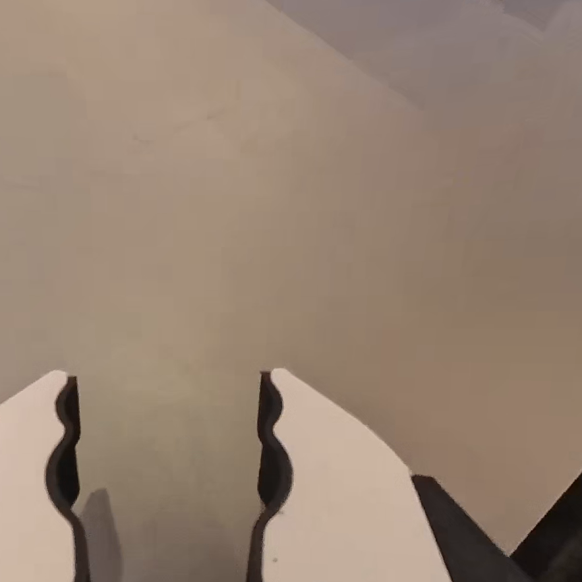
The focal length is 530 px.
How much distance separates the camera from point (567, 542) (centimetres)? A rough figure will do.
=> 23 centimetres
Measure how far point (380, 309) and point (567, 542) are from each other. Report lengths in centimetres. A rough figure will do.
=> 13 centimetres
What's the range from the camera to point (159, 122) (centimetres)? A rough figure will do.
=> 26 centimetres
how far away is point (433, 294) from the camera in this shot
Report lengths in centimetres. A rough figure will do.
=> 22 centimetres
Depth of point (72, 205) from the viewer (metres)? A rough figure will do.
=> 0.22 metres
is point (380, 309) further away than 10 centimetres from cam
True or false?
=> true
